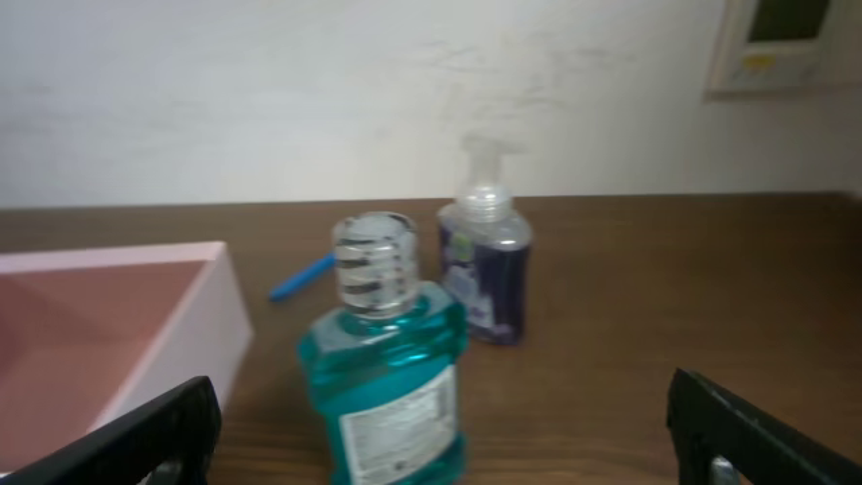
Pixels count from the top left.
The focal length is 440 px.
With the gripper as reference, the purple pump bottle @ (486, 233) sits to the right.
Relative to the jaws, the side-to-side position of the teal bottle @ (381, 348) is 1.8cm left.
The axial distance from the jaws to the teal bottle @ (381, 348) is 6.9cm.
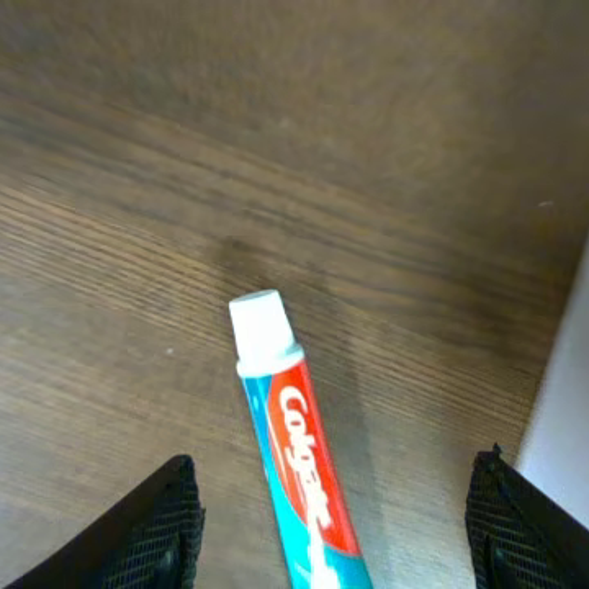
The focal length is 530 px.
Relative to the jaws, the side-to-side position of the toothpaste @ (321, 545) is 0.4cm left.
The axial distance from the jaws to the toothpaste @ (321, 545) is 4.0cm.
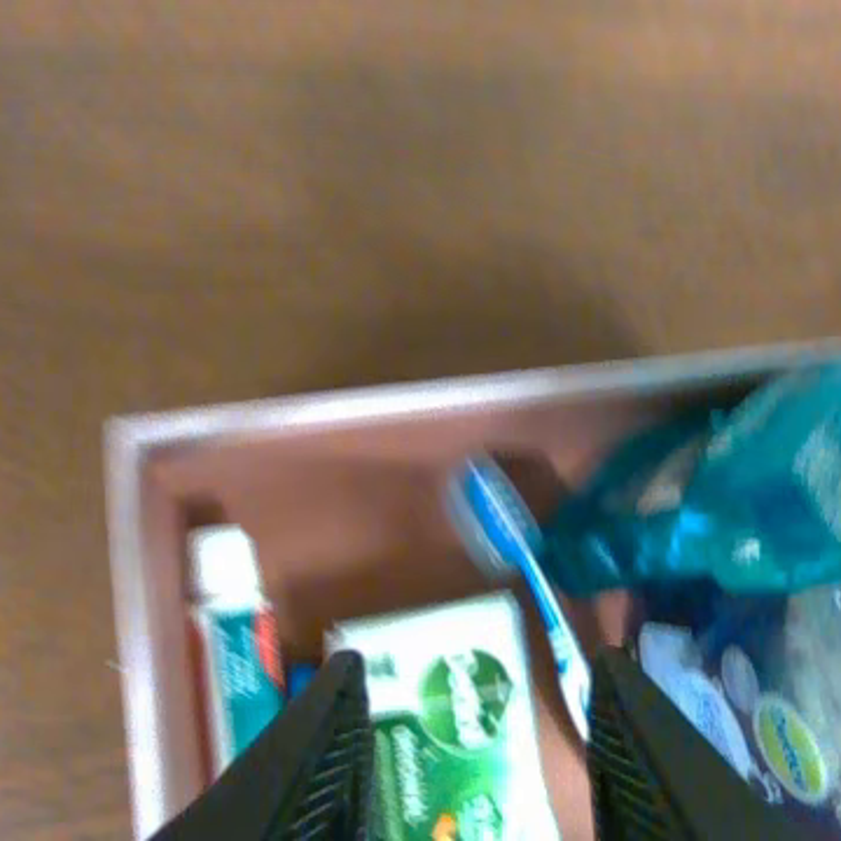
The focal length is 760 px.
Relative to the jaws, the side-to-side position of the toothpaste @ (461, 786) is 0.6cm left.
The axial distance from the jaws to the toothbrush @ (496, 526) is 12.6cm.
